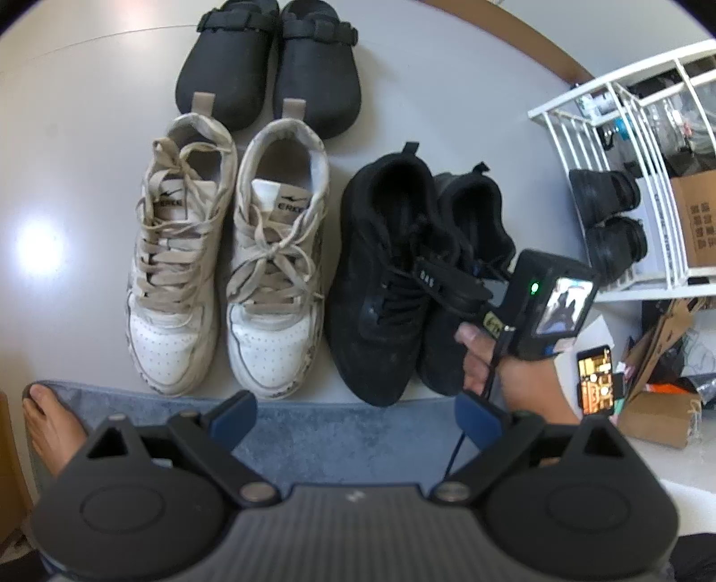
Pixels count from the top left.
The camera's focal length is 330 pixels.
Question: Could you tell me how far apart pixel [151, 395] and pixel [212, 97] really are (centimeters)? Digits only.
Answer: 33.0

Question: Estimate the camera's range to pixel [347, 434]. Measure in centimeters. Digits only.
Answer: 40.9

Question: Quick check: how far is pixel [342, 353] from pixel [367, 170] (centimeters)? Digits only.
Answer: 20.4

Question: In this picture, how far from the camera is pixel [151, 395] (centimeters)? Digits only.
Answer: 33.0

